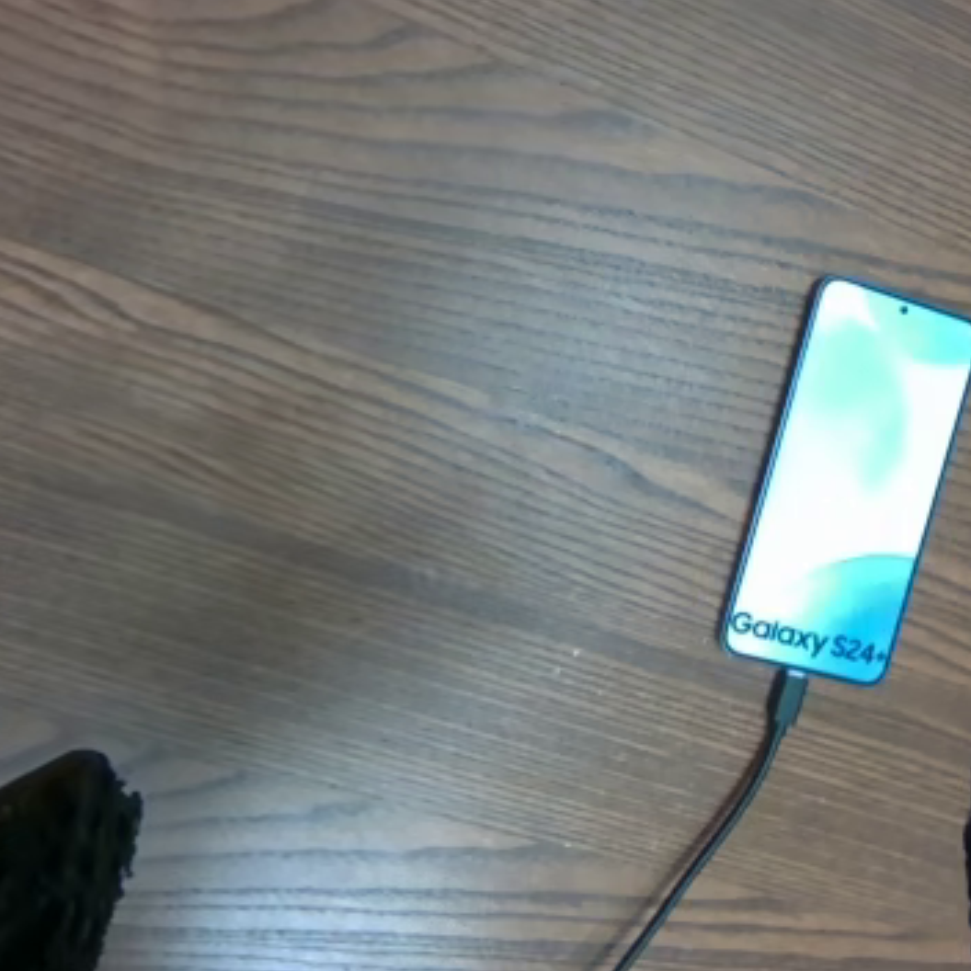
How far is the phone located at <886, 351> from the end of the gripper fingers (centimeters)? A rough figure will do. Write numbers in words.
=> Thirty-one centimetres.
